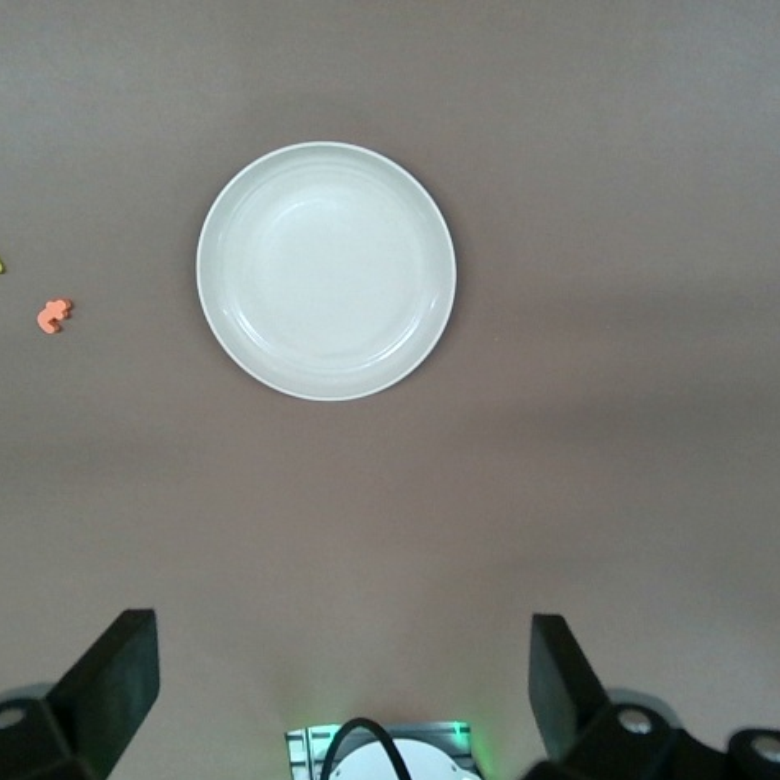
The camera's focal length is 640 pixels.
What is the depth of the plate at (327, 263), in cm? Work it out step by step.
True size ≈ 19.8 cm
Edges: (197, 270), (455, 270)
Size in pixels = 455 - 197 = 258 px
Distance = focal length · true size / size in pixels = 640 · 19.8 / 258 = 49.1 cm
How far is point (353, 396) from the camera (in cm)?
52.5
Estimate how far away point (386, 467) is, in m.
0.568
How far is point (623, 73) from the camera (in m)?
0.463
